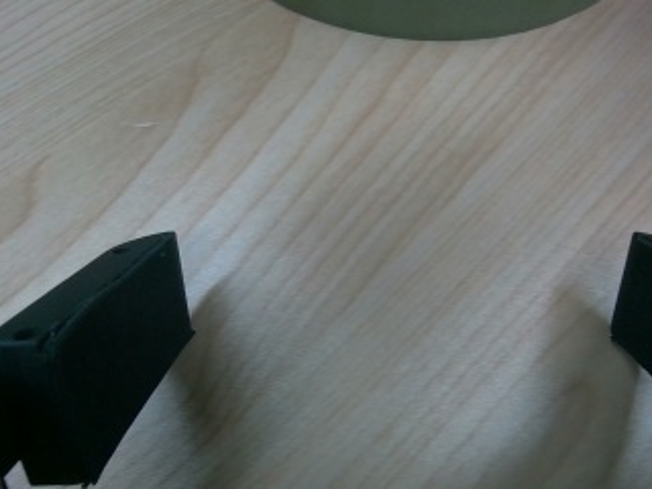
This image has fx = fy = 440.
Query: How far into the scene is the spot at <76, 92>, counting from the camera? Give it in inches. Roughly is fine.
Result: 5
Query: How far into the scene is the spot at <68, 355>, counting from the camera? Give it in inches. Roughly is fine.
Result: 2
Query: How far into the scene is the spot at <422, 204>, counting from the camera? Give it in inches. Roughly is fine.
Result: 4
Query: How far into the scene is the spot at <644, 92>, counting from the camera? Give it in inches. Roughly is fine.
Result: 5
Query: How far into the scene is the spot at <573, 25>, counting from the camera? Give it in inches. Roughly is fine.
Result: 5
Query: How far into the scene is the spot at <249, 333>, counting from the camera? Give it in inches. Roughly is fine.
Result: 4
